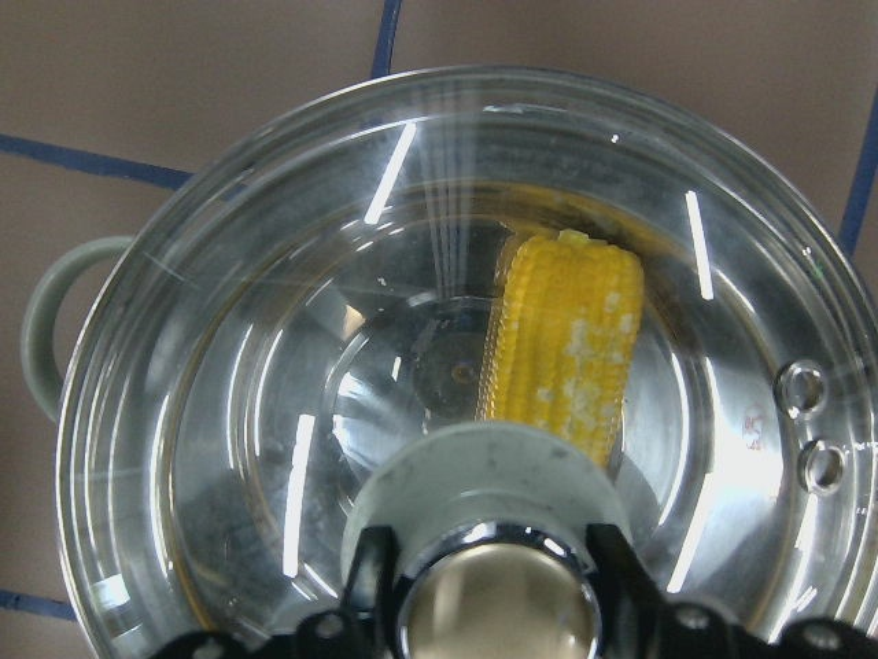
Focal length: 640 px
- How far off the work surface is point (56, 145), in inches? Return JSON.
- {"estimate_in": 0.0}
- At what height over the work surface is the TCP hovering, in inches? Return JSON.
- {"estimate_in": 6.6}
